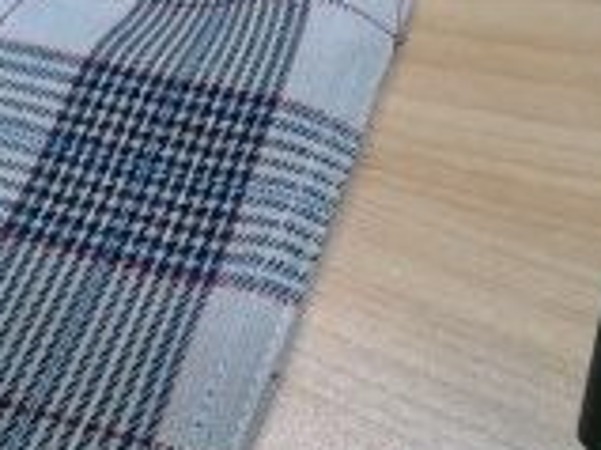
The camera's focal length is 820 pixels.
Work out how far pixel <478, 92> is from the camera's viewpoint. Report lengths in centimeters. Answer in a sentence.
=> In camera coordinates, pixel <478, 92> has a depth of 16.4cm.
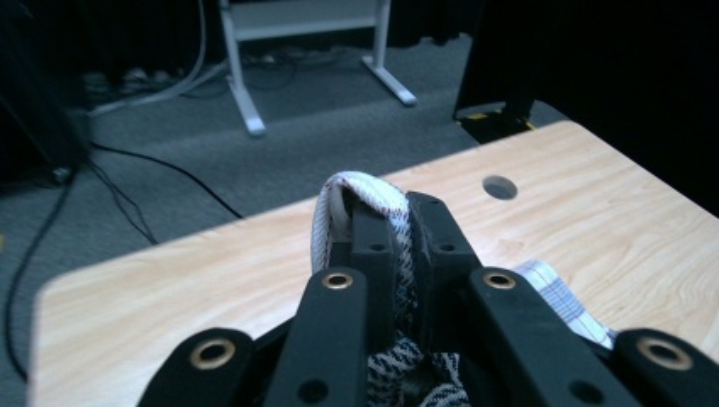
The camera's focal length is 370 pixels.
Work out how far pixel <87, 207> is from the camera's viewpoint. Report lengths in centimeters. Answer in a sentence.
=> In camera coordinates, pixel <87, 207> has a depth of 122.6cm.
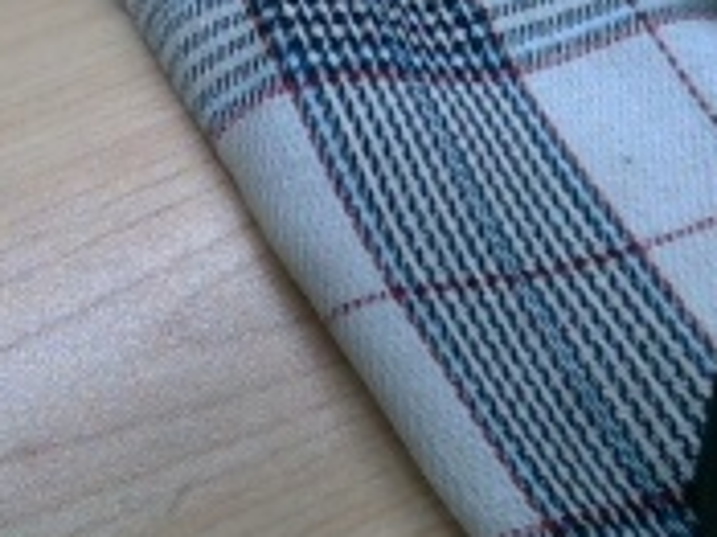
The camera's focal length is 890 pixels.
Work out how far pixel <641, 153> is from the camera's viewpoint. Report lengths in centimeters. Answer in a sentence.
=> In camera coordinates, pixel <641, 153> has a depth of 12.4cm.
